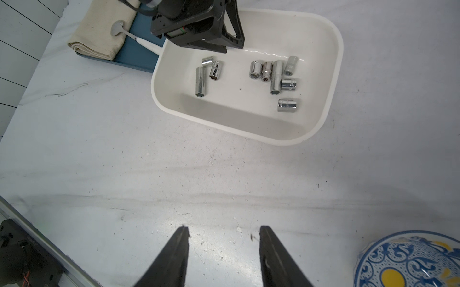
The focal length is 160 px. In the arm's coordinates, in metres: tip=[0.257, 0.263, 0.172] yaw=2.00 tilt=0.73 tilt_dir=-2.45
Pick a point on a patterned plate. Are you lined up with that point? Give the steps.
Patterned plate: pixel (408, 260)
Going straight down, the gripper lands at: (249, 204)
Offset right in the picture ≈ 0.181 m
Offset up in the picture ≈ -0.049 m
Picture right, in the arm's axes = (cos(yaw), sin(yaw)) = (cos(2.00), sin(2.00)) = (-0.416, 0.909)
Picture up, in the arm's axes = (-sin(yaw), cos(yaw)) = (-0.909, -0.416)
Move = offset right · picture right + offset up · picture up = 0.181 · (-0.416, 0.909) + (-0.049) · (-0.909, -0.416) = (-0.031, 0.185) m
New position = tip + move = (0.257, 0.263) + (-0.031, 0.185) = (0.226, 0.448) m
Distance to move = √((-0.031)² + 0.185²) = 0.188 m
Lined up (within 0.02 m)? 0.188 ≥ 0.02, so no
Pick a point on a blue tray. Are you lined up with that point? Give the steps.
Blue tray: pixel (135, 53)
Going straight down, the gripper lands at: (249, 204)
Offset right in the picture ≈ -0.243 m
Offset up in the picture ≈ 0.289 m
Picture right, in the arm's axes = (cos(yaw), sin(yaw)) = (cos(2.00), sin(2.00)) = (-0.416, 0.909)
Picture up, in the arm's axes = (-sin(yaw), cos(yaw)) = (-0.909, -0.416)
Move = offset right · picture right + offset up · picture up = -0.243 · (-0.416, 0.909) + 0.289 · (-0.909, -0.416) = (-0.162, -0.341) m
New position = tip + move = (0.257, 0.263) + (-0.162, -0.341) = (0.095, -0.078) m
Distance to move = √((-0.162)² + (-0.341)²) = 0.378 m
Lined up (within 0.02 m)? 0.378 ≥ 0.02, so no
